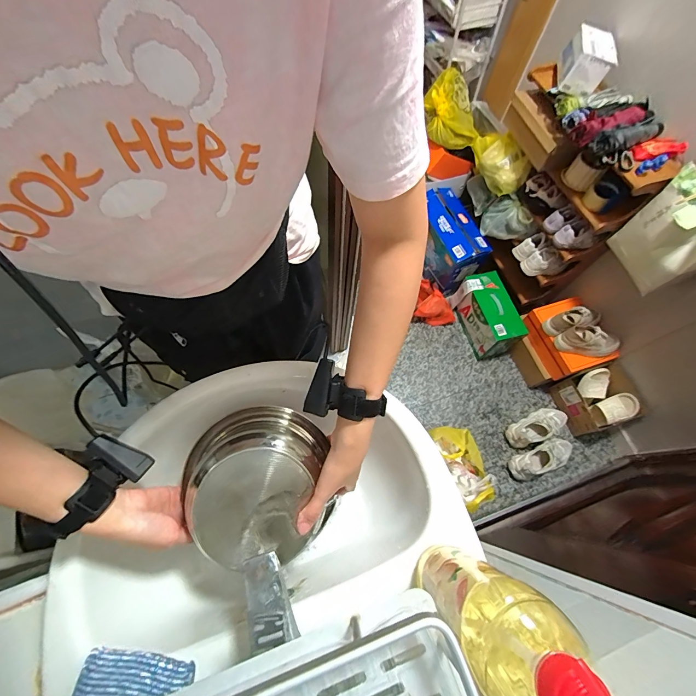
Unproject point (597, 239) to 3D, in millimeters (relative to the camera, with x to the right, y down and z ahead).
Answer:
(923, -402, 1215)

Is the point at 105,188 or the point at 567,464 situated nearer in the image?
the point at 105,188

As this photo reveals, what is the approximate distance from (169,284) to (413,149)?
0.936 feet

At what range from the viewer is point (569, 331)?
1297 mm

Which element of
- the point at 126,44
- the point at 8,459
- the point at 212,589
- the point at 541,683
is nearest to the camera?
the point at 126,44

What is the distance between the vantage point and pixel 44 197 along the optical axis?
205mm

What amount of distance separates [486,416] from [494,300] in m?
0.52

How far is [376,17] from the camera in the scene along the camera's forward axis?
0.18 metres

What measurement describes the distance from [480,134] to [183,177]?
64.53 inches

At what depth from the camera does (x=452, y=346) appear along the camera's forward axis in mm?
1599

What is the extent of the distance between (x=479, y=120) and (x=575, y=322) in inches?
38.20

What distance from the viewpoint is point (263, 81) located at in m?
0.20

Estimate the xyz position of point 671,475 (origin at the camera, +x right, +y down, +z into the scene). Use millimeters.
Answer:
(1172, 460, 1190)

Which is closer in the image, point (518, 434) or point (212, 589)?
point (212, 589)

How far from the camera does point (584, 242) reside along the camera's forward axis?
3.999 ft

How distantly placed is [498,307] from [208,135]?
142.2cm

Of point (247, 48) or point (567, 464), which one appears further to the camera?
point (567, 464)

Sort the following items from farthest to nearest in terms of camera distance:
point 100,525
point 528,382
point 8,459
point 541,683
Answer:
1. point 528,382
2. point 100,525
3. point 8,459
4. point 541,683

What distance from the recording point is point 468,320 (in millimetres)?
1569

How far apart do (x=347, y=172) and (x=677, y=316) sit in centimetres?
130.3

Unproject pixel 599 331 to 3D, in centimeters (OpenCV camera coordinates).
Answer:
(98.4, -6.5, 128.7)

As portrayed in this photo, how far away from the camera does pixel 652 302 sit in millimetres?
1094

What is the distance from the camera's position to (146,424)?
1.508 feet
